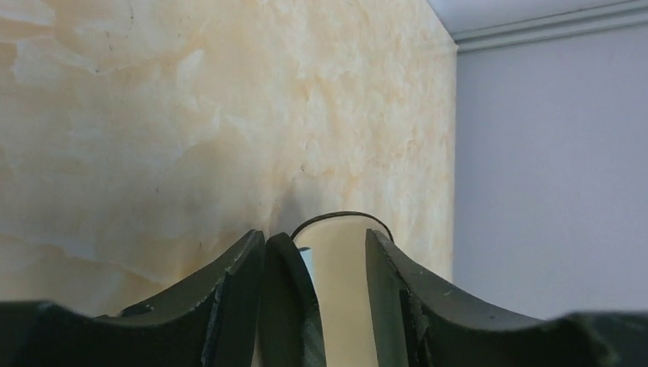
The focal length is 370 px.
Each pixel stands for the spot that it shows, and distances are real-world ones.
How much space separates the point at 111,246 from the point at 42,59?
0.061m

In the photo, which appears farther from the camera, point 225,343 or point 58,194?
point 58,194

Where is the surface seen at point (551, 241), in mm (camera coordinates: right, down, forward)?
(358, 92, 590)

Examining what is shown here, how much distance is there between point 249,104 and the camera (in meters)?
0.181

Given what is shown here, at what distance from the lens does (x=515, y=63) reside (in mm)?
611

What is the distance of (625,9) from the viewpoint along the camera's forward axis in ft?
1.720

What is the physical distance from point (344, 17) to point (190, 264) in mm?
201

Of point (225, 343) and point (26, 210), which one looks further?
point (26, 210)

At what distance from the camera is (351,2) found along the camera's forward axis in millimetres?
276

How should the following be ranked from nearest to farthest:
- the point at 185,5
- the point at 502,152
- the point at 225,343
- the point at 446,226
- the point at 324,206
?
the point at 225,343, the point at 185,5, the point at 324,206, the point at 446,226, the point at 502,152

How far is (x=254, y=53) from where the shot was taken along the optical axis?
0.184m

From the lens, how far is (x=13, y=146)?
3.89 inches

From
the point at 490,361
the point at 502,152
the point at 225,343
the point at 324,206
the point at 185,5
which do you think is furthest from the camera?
the point at 502,152

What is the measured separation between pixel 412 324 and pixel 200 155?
4.48 inches

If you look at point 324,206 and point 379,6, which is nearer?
point 324,206

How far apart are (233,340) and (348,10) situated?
0.247 m

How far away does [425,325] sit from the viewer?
0.220ft

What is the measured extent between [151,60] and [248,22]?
61mm

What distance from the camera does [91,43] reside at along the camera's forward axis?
4.58 inches

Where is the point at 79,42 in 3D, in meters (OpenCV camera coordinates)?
(-0.076, -0.044, 0.113)

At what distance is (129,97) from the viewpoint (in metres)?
0.128

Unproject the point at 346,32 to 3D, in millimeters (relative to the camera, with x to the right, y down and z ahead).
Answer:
(16, -108, 269)

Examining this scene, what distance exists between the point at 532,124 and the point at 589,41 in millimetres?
137
